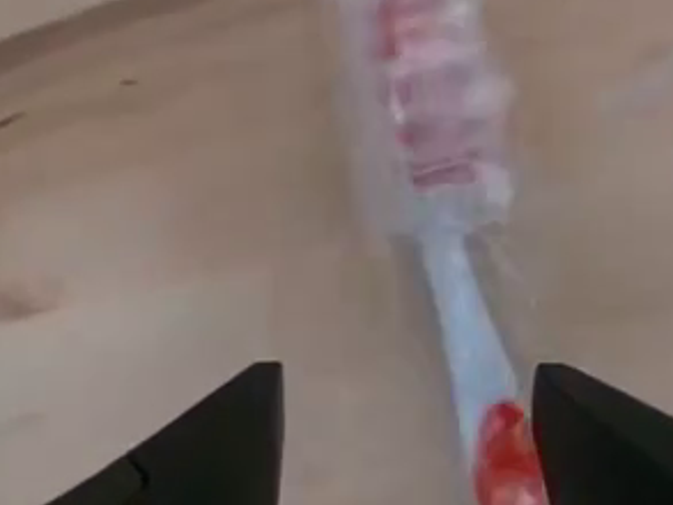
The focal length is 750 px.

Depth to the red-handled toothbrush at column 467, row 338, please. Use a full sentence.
Relative to the camera, the red-handled toothbrush at column 467, row 338 sits at a depth of 12.5 centimeters.
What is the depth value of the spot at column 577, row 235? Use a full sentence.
The depth of the spot at column 577, row 235 is 12.1 centimeters.
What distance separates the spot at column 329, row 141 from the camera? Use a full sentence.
Relative to the camera, the spot at column 329, row 141 sits at a depth of 12.2 centimeters.
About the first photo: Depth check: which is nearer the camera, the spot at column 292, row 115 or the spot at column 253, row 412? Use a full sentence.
Depth-wise, of the spot at column 292, row 115 and the spot at column 253, row 412, the nearer is the spot at column 253, row 412.
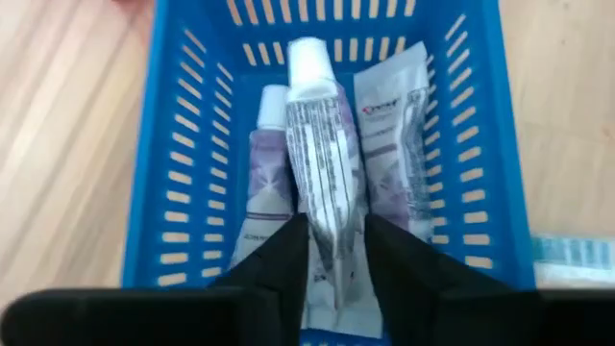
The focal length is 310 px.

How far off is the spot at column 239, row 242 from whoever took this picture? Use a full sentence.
Along the camera's viewing axis, the spot at column 239, row 242 is 12.7 centimeters out.
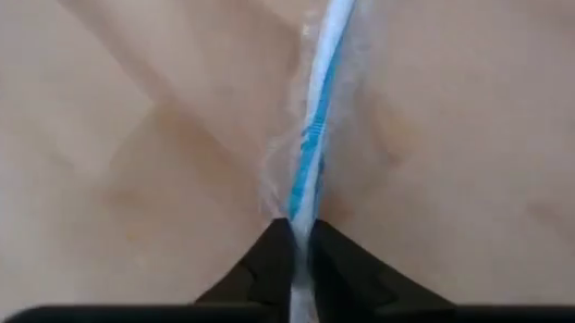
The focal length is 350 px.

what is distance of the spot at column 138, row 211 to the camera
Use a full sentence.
Looking through the camera, the spot at column 138, row 211 is about 12.5 centimeters away.
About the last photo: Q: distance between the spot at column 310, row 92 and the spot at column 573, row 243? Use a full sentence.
The spot at column 310, row 92 and the spot at column 573, row 243 are 8.5 centimeters apart.
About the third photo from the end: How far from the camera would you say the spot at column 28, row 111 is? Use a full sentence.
The spot at column 28, row 111 lies at roughly 12.7 centimeters from the camera.
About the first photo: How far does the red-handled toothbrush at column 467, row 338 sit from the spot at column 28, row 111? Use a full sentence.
The vector from the spot at column 28, row 111 to the red-handled toothbrush at column 467, row 338 has a length of 8.4 centimeters.
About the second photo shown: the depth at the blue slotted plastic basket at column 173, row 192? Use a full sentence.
In camera coordinates, the blue slotted plastic basket at column 173, row 192 has a depth of 11.0 centimeters.
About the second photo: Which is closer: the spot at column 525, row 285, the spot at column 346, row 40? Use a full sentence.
Of the spot at column 525, row 285 and the spot at column 346, row 40, the shallower in depth is the spot at column 525, row 285.
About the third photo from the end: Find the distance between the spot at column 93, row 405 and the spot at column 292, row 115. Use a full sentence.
The distance separating the spot at column 93, row 405 and the spot at column 292, row 115 is roughly 6.6 centimeters.
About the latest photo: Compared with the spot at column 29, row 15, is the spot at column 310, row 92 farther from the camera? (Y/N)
N
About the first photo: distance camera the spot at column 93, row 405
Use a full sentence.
Looking through the camera, the spot at column 93, row 405 is about 13.9 centimeters away.
